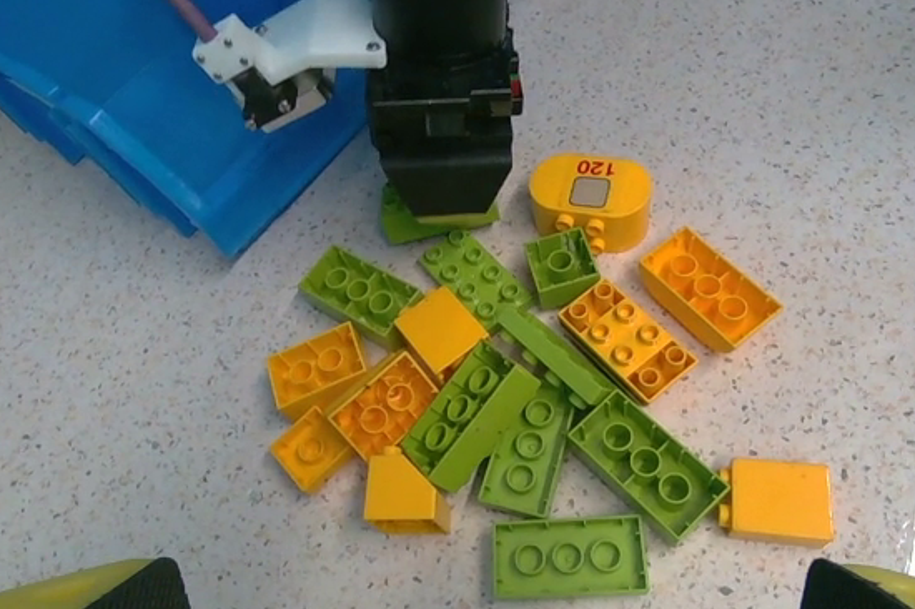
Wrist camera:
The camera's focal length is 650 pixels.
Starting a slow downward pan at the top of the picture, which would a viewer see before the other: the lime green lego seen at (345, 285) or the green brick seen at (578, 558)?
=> the lime green lego
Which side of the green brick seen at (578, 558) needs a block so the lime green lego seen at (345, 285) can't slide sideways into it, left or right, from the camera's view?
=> left
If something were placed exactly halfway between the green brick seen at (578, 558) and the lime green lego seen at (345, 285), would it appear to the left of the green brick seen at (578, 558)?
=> yes
